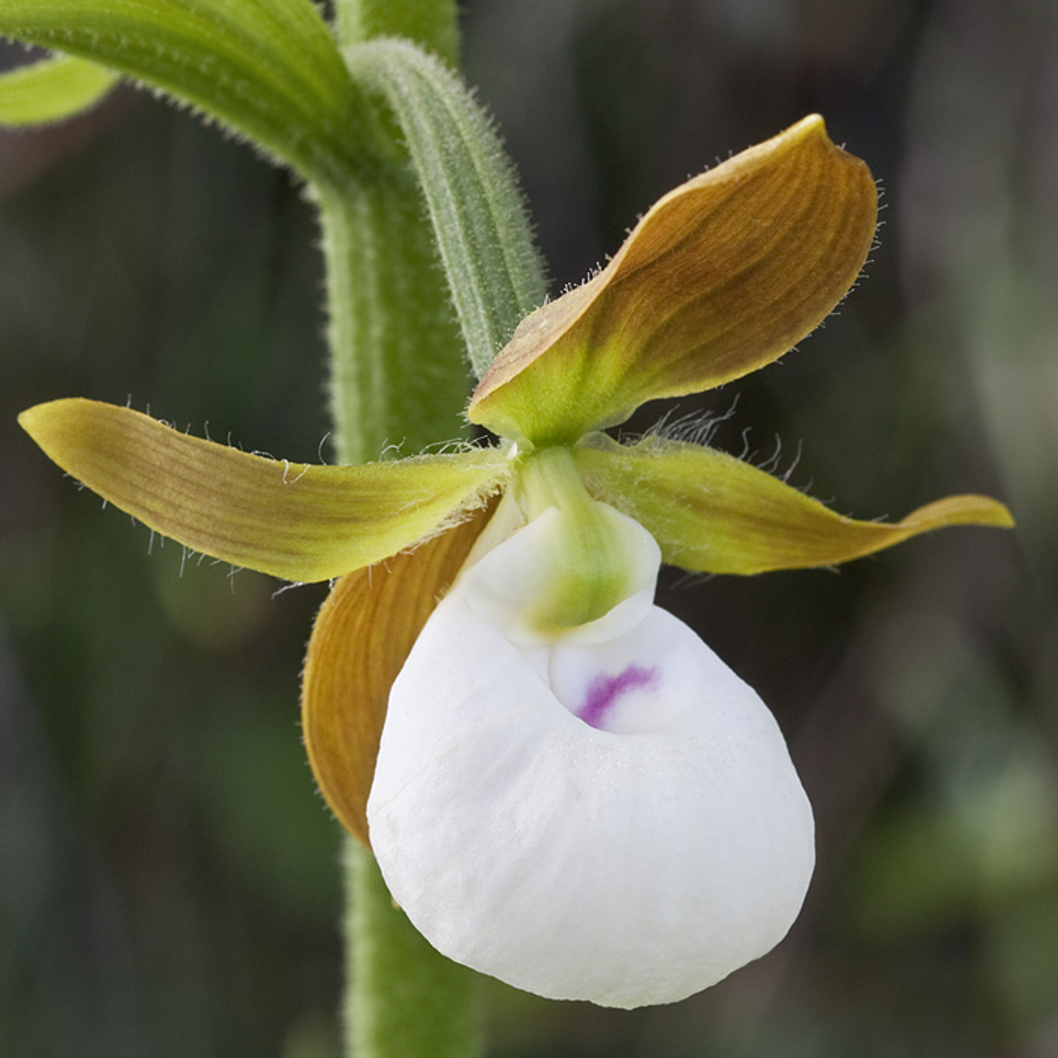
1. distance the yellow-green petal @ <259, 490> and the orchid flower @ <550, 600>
1.2 cm
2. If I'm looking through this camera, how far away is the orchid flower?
7.2 cm
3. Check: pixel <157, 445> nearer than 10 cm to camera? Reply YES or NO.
YES
